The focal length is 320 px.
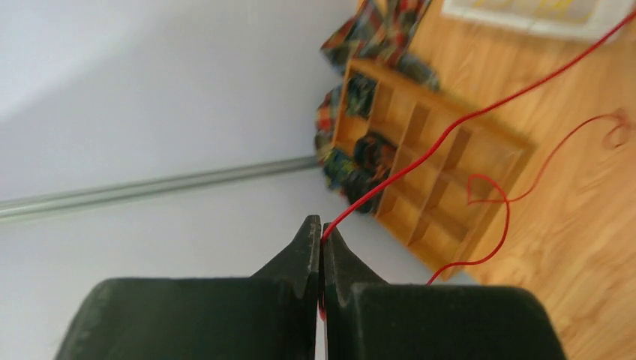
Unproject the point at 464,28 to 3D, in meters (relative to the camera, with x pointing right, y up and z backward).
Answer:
(0.210, 0.232, -0.479)

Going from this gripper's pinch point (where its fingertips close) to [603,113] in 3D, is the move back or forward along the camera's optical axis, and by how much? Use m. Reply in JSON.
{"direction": "forward", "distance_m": 0.202}

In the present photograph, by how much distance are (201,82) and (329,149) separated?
299mm

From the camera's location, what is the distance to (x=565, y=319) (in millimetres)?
425

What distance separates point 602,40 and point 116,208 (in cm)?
78.7

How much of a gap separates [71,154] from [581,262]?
0.816m

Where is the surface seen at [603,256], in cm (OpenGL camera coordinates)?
(32.8, -8.6, -37.5)

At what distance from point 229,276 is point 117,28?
0.446 meters

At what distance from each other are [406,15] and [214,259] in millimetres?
543

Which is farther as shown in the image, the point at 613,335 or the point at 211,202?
the point at 211,202

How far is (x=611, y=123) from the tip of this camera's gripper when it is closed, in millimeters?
379

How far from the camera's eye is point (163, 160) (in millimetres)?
675

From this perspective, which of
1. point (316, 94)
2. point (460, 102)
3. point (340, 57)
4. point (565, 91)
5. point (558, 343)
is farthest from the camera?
point (316, 94)

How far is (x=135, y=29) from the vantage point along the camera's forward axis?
1.733 ft

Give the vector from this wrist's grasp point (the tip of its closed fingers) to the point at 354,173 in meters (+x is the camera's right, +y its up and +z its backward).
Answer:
(0.061, 0.038, -0.495)

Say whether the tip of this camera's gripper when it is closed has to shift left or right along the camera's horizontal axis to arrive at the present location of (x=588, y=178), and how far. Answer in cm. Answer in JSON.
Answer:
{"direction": "right", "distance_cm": 31.0}

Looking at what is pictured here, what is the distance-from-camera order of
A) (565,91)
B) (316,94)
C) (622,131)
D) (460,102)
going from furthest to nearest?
(316,94) > (460,102) > (565,91) > (622,131)

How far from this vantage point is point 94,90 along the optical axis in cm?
54.7

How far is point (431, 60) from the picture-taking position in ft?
1.783

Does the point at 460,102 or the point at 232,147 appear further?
the point at 232,147

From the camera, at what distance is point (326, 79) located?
757mm

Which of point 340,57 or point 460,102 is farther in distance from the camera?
point 340,57

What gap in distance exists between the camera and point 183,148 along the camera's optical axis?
2.234 feet

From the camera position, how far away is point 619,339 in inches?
14.82

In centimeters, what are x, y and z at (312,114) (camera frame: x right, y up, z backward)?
(-2.8, 16.8, -79.3)

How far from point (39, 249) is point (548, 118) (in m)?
0.802

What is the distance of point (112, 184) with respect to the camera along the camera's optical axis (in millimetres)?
650
